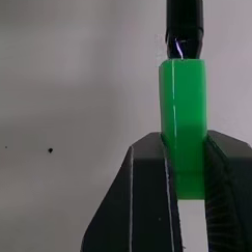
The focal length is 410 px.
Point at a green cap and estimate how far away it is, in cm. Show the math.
Location: (183, 118)
Opposite edges: (183, 59), (183, 199)
Size in pixels = 199 − 59 = 140 px
True size ≈ 3.4 cm
Depth = focal length × true size / size in pixels = 410 × 3.4 / 140 = 10.0 cm
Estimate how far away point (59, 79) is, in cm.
15.2
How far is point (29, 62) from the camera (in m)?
0.147
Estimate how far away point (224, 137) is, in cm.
9.4
